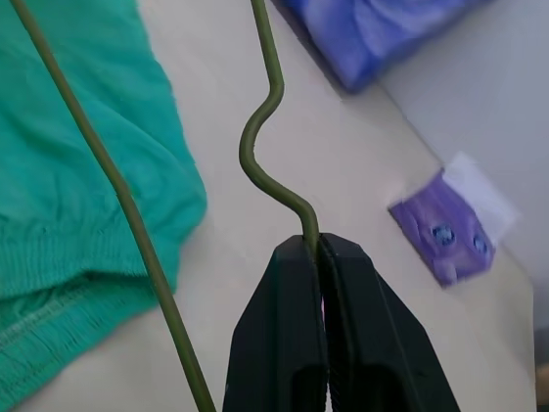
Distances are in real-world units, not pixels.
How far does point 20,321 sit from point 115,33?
21 cm

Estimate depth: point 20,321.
16 cm

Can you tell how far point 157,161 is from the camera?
23 cm

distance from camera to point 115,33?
28 cm

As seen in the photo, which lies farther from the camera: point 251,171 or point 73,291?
point 73,291

